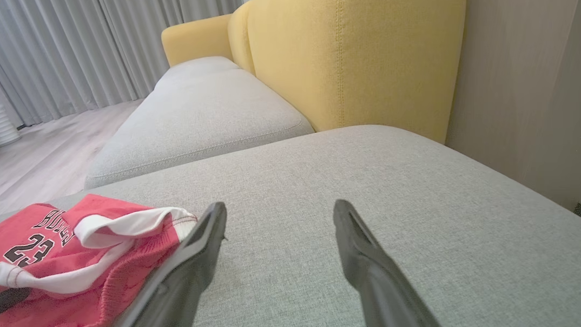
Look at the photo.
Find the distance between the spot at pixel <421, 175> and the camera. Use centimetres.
31.1 cm.
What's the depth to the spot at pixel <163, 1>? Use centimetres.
310.4 cm.
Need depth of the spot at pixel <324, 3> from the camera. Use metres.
0.539 m.
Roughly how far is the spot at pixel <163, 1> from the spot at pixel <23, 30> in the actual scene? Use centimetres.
156.2 cm.
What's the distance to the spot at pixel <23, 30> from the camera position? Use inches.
109.7 in.
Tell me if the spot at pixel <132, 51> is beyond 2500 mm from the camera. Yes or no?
Yes.
